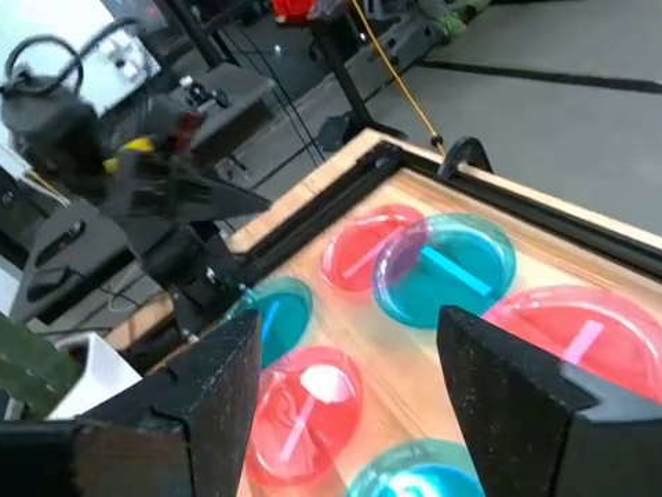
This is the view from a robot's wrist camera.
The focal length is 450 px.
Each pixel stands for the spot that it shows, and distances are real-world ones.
range point (58,410) to point (458,289)	44.4 centimetres
deeper object, point (258,51) vs point (155,120)	point (258,51)
sensor-to-point (458,289) distance	49.3 centimetres
proximity winner point (298,133) vs point (282,352)	point (282,352)
direct distance point (258,51)–point (155,120)	333.3 centimetres
camera depth of point (188,127)	42.9 centimetres
camera-to-point (58,410) distance	45.1 centimetres
